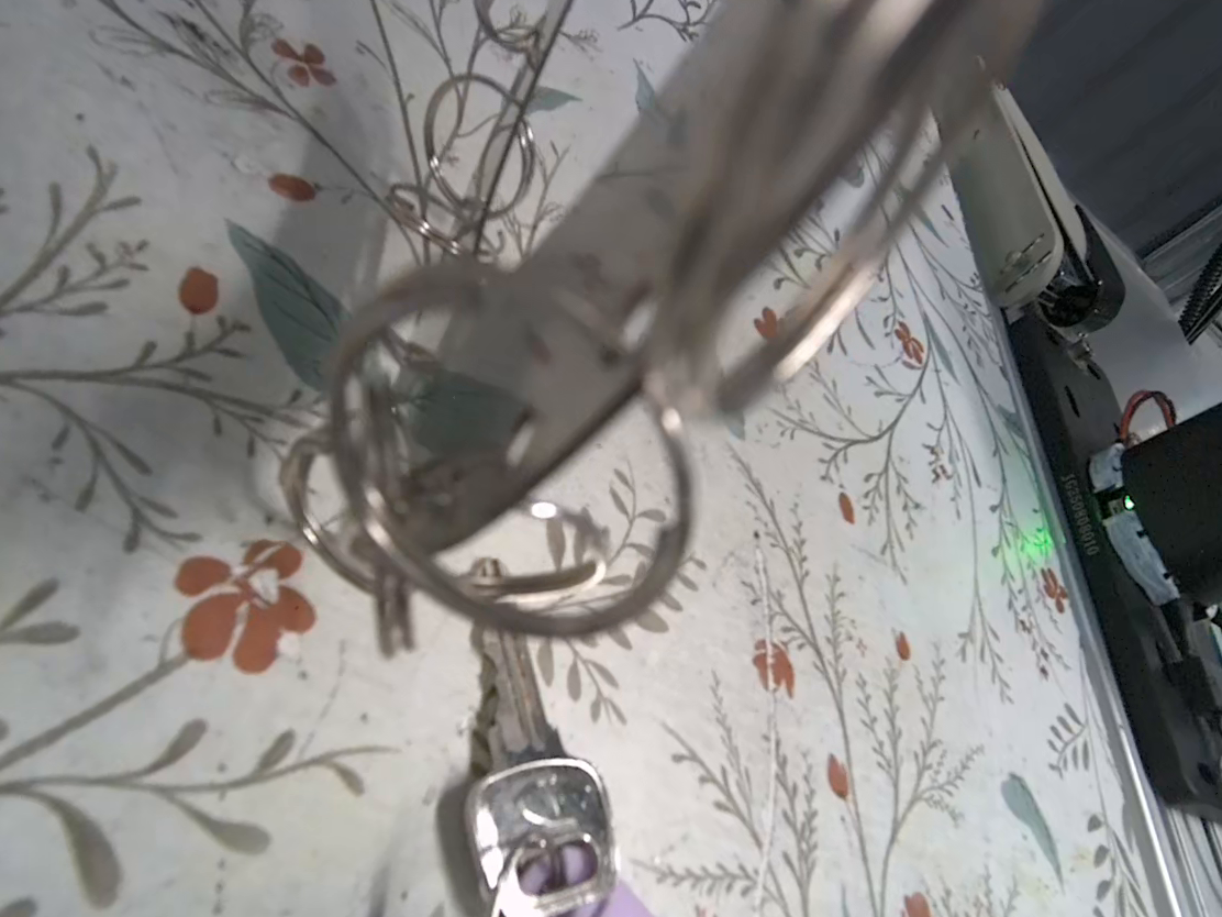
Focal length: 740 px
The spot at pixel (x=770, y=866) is 0 cm above the tabletop.
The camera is 10 cm above the tabletop.
